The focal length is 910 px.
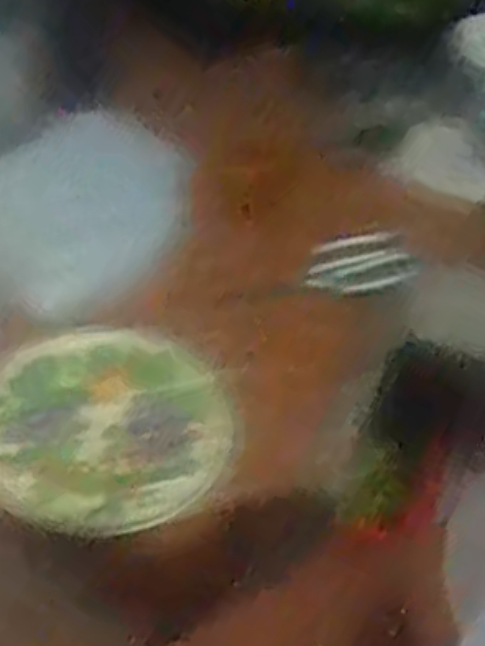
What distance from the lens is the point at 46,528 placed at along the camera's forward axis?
682 mm

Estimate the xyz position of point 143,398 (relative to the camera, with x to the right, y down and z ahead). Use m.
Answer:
(-0.085, 0.065, 0.780)

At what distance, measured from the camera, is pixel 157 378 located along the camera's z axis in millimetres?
793

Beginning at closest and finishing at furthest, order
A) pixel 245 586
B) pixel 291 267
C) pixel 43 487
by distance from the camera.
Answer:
pixel 245 586 → pixel 43 487 → pixel 291 267

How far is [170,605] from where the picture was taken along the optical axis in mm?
641

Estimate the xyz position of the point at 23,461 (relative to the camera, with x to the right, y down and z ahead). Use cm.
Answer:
(-17.5, 11.0, 72.0)

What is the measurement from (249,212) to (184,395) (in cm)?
24.5

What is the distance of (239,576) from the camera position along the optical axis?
0.643 m

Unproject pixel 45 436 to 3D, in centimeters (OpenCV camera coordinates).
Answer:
(-16.5, 9.5, 75.4)

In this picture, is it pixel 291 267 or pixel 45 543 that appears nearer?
pixel 45 543

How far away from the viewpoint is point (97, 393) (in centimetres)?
78.0

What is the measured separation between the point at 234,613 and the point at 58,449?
0.697 ft

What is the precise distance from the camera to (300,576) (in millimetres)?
635

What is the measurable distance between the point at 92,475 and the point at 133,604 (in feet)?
0.408

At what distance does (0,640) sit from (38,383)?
234mm

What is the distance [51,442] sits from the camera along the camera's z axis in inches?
29.61

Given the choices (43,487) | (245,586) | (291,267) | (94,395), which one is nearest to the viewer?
(245,586)

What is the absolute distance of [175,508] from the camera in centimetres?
71.1

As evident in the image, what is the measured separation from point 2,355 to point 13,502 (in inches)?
6.21

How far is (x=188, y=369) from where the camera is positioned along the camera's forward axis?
80.3cm

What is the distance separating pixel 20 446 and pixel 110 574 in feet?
0.460

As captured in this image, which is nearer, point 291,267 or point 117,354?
point 117,354
